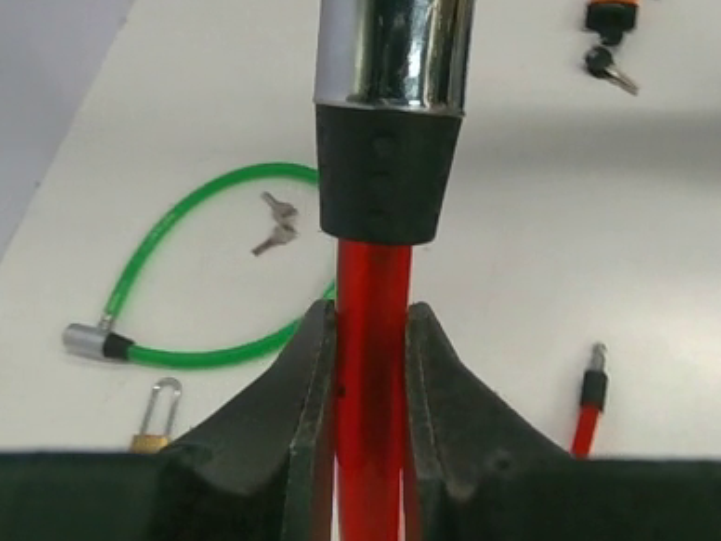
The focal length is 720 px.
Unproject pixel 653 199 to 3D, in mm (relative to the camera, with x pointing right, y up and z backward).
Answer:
(227, 55, -550)

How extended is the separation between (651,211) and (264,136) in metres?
0.351

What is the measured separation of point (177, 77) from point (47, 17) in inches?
5.31

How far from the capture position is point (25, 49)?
684 millimetres

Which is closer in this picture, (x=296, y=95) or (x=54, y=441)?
(x=54, y=441)

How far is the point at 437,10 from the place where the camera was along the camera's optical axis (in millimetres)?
103

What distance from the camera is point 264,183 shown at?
2.141ft

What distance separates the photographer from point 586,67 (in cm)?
62.5

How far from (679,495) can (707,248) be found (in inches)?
21.40

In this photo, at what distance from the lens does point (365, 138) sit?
0.348ft

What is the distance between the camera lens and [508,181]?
1.935 ft

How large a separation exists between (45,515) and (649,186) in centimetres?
58.0

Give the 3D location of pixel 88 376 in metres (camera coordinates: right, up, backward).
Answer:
(-0.222, -0.086, -0.602)

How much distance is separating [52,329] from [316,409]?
23.66 inches

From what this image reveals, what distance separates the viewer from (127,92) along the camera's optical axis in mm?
757

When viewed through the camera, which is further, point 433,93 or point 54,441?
point 54,441

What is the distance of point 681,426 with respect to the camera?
1.540ft

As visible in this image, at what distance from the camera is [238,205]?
0.648 metres

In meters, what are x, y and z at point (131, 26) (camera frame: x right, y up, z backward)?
(-0.260, 0.276, -0.810)

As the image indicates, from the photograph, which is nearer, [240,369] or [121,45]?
[240,369]

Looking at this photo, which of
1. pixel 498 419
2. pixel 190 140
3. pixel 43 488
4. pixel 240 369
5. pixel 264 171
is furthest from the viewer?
pixel 190 140

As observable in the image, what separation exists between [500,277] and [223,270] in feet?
0.763

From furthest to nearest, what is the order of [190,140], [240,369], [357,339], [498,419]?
[190,140] > [240,369] > [357,339] > [498,419]
